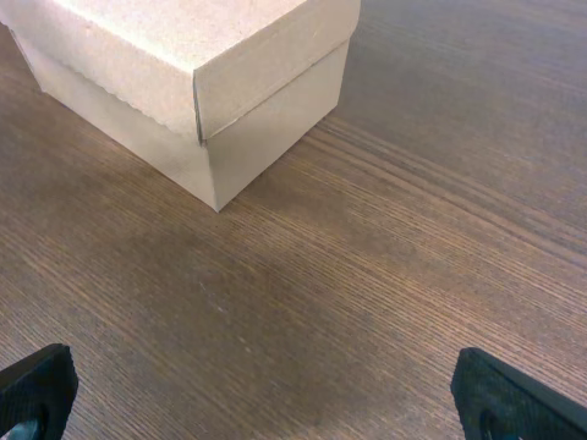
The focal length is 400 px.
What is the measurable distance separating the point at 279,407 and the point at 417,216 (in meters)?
0.140

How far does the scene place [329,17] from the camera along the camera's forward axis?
223 mm

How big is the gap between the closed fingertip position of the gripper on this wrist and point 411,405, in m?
0.123

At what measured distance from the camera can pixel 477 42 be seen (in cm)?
37.4

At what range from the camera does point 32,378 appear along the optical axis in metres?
0.075

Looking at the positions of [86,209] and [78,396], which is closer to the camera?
[78,396]

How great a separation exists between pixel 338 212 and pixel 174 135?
0.108 m

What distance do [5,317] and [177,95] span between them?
0.485 feet

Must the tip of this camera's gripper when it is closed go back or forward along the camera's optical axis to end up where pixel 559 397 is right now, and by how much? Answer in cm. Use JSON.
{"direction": "back", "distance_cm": 2.2}

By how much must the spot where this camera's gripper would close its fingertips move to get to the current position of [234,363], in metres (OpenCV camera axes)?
(-0.022, 0.036, 0.098)

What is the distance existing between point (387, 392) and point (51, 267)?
19.1 centimetres

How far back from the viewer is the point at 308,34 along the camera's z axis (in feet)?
0.705

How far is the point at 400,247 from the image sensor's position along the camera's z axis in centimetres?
23.8

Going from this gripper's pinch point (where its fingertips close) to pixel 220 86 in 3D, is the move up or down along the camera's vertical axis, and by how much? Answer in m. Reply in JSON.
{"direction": "up", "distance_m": 0.095}

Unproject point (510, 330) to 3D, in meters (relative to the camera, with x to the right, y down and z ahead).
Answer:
(0.112, 0.057, 0.213)

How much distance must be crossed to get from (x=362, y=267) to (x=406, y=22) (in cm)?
27.9

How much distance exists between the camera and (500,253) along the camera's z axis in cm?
24.0

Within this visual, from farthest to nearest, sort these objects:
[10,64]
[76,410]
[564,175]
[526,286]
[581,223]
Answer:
[10,64], [564,175], [581,223], [526,286], [76,410]

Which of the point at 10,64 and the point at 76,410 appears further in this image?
the point at 10,64

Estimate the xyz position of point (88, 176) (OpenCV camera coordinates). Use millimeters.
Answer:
(-136, -29, 254)

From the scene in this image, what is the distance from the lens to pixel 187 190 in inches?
9.83

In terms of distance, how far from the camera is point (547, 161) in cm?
28.8

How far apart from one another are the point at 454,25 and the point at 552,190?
0.674ft

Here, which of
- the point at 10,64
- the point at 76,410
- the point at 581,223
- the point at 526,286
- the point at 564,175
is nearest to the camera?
the point at 76,410

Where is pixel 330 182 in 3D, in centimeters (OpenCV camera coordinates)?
(2.4, -2.5, 26.4)

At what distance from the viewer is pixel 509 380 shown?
0.078 meters

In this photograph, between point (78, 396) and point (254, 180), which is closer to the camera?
point (78, 396)
